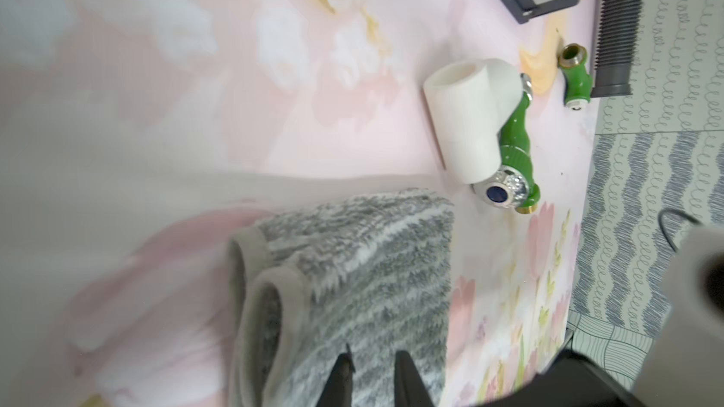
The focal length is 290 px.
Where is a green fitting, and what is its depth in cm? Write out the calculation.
Pixel: (573, 55)
Opposite edges: (570, 44), (581, 108)
Size in pixels = √((581 − 570)² + (108 − 44)²) = 65 px
Physical size ≈ 7.7 cm
Depth = focal length × physical size / size in pixels = 290 × 7.7 / 65 = 34.4 cm
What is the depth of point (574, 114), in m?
0.427
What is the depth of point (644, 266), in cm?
54.9
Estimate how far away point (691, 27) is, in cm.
51.0
